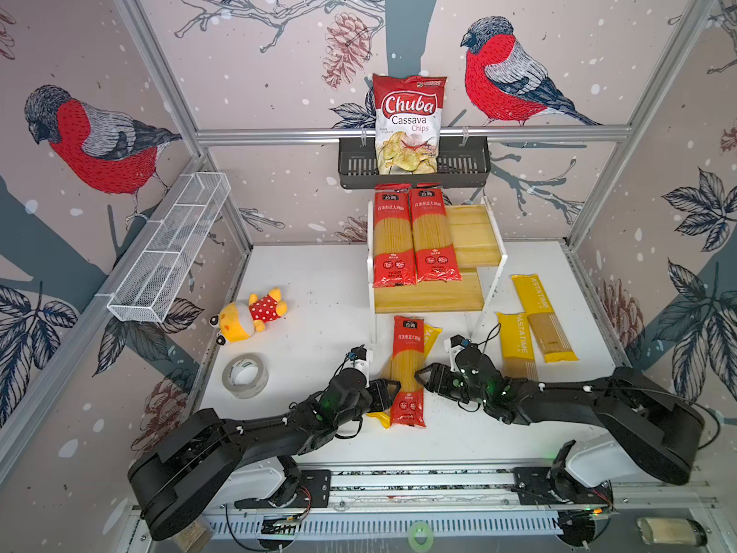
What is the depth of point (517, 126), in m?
0.96
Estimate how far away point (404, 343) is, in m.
0.92
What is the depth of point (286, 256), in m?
1.23
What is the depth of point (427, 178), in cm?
91.4
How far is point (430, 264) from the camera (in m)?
0.70
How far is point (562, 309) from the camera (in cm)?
104.7
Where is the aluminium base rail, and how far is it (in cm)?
(296, 500), 73.0 cm
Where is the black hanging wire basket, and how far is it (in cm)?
(463, 162), 96.3 cm
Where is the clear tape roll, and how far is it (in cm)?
(246, 374), 91.1 cm
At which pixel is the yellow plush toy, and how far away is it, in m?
(236, 320), 0.945 m
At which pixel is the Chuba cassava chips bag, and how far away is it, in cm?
(408, 109), 85.4 cm
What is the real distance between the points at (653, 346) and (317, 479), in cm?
89.9
